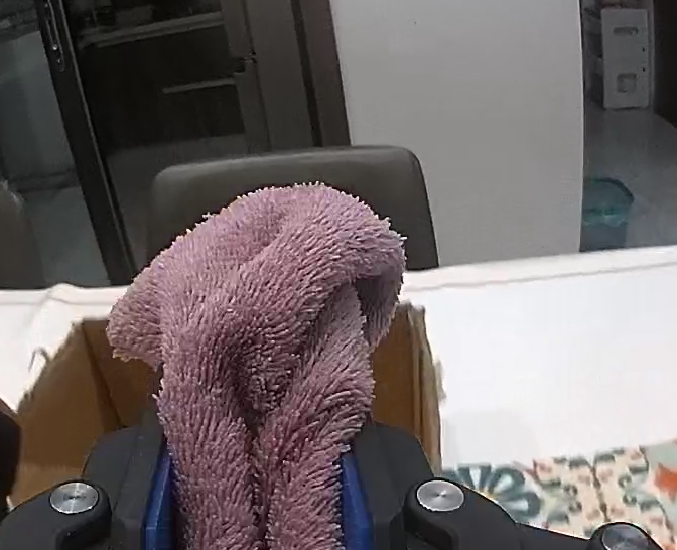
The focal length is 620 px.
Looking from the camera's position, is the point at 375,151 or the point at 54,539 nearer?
the point at 54,539

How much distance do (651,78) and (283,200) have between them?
378.4 centimetres

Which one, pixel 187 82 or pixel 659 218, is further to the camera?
pixel 187 82

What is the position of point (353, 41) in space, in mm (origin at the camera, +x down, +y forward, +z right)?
(-538, 1375, 43)

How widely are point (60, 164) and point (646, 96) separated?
10.417 feet

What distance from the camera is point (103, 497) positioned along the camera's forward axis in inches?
3.00

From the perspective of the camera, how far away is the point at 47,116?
5.349 ft

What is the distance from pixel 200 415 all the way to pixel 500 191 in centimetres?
152.8

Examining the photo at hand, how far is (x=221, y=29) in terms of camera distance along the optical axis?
3.184 meters

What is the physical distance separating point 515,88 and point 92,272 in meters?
1.403

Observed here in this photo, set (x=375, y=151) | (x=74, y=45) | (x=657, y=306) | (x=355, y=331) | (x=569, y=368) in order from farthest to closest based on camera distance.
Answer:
(x=74, y=45)
(x=375, y=151)
(x=657, y=306)
(x=569, y=368)
(x=355, y=331)

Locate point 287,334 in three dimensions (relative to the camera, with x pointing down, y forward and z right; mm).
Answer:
(9, 97, -8)

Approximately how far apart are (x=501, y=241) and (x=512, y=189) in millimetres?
146

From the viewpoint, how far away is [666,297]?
0.598m

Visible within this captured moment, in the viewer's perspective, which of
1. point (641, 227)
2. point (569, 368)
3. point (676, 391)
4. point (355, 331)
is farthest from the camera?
point (641, 227)

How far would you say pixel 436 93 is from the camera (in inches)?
56.05

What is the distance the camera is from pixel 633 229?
7.148 feet

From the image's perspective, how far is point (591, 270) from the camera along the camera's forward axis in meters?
0.666

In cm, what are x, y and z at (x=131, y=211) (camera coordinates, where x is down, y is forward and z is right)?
(-29.7, 282.0, -97.7)

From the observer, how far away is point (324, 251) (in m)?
0.103

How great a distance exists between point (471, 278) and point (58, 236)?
1.570 meters

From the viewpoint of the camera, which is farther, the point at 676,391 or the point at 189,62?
the point at 189,62

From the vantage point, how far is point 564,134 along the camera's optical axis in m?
1.449
